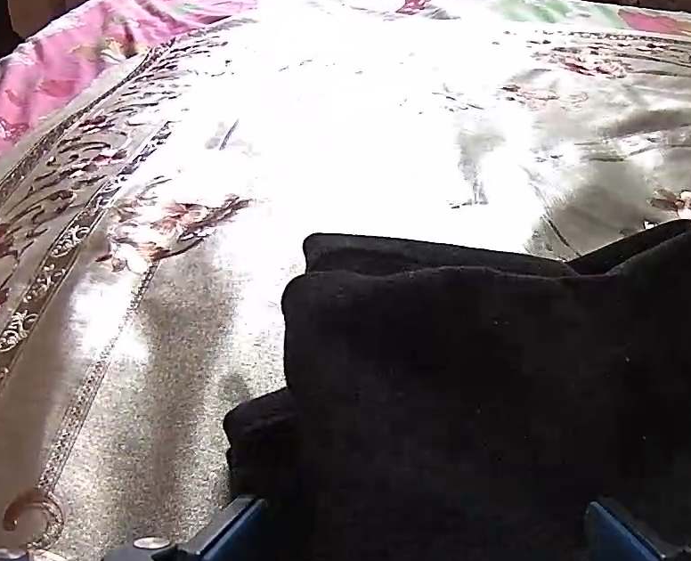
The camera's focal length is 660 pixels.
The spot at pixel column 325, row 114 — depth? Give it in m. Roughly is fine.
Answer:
~0.47 meters
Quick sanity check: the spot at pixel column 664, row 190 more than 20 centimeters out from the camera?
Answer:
yep
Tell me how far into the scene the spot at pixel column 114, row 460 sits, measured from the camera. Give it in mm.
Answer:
~200 millimeters
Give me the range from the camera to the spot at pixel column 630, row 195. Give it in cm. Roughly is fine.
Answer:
~37 centimeters
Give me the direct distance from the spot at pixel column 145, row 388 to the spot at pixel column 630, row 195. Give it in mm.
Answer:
~289 millimeters
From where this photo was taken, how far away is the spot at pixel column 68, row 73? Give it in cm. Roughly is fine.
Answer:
~72 centimeters
